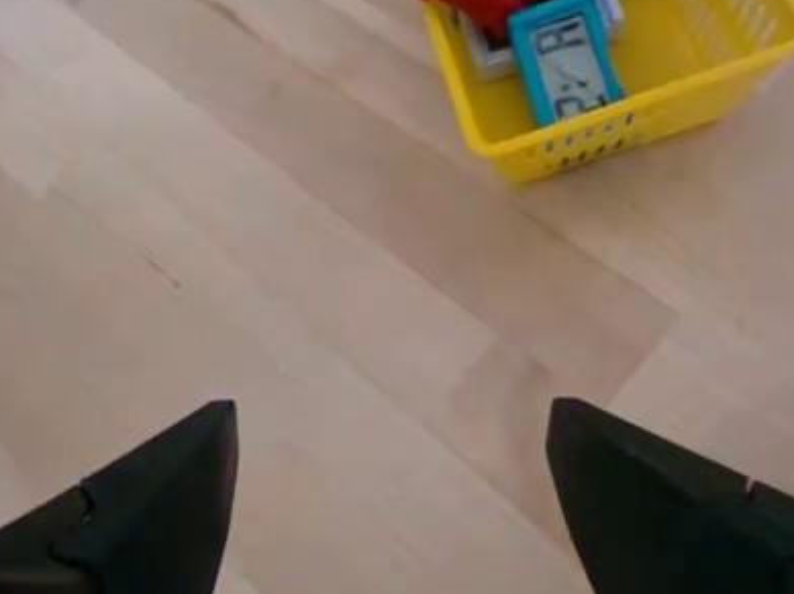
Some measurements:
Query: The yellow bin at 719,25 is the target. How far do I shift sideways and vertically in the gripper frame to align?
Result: right: 13.5 cm; up: 7.2 cm
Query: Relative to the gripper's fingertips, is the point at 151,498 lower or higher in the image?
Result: lower
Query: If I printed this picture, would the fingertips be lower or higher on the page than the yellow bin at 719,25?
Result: lower
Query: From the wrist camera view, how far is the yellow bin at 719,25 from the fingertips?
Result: about 23.5 cm
